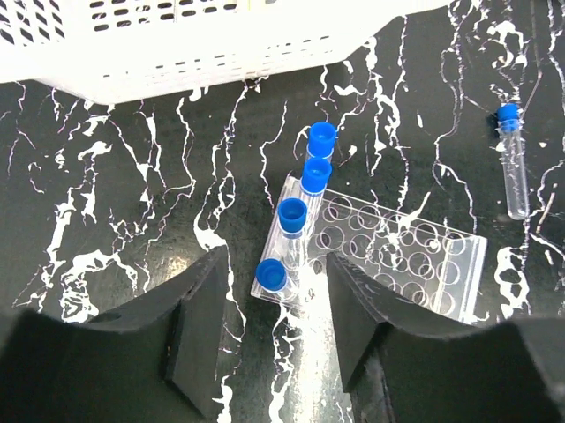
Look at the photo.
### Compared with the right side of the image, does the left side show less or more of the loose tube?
less

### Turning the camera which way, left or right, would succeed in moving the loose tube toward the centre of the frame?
right

